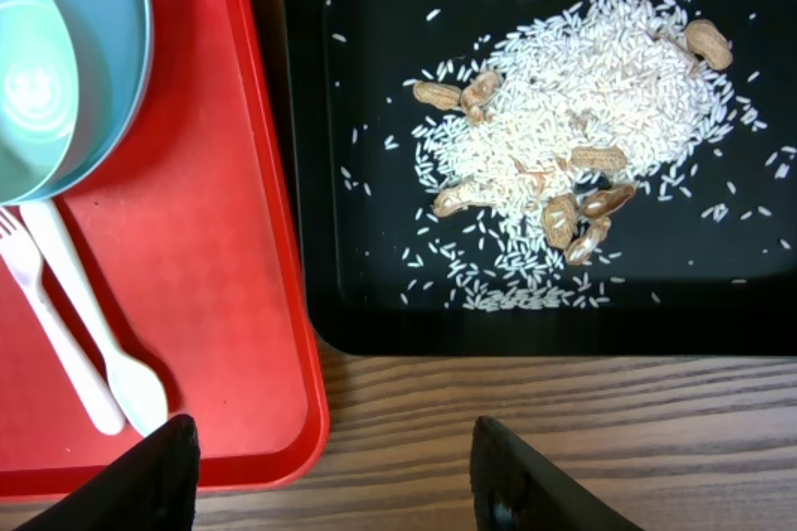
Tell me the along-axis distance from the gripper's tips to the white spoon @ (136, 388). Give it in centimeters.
15.7
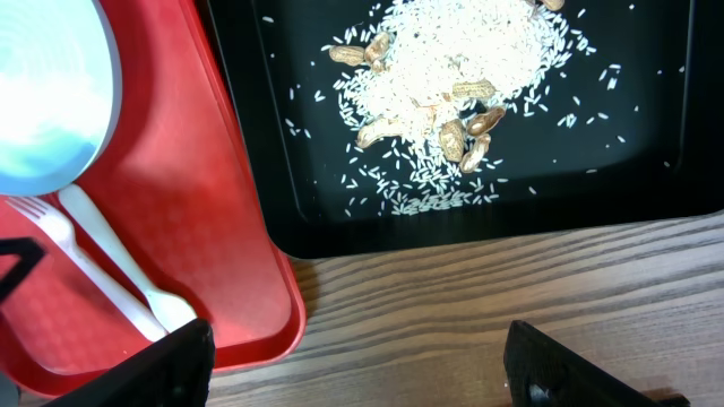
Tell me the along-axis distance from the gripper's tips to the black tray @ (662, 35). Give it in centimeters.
15.6
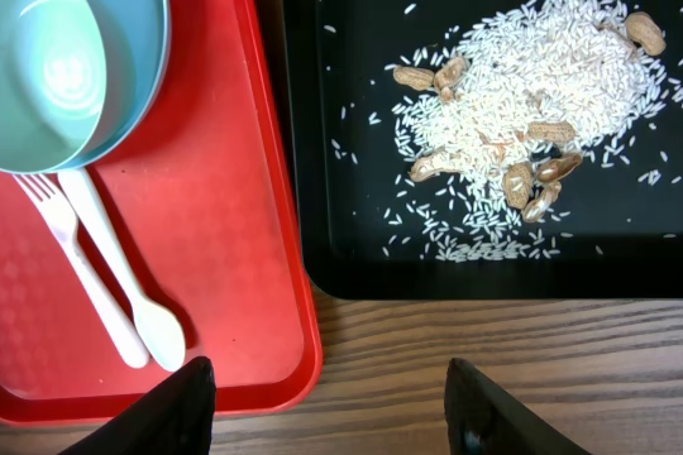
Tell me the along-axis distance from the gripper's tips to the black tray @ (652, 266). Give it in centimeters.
13.2
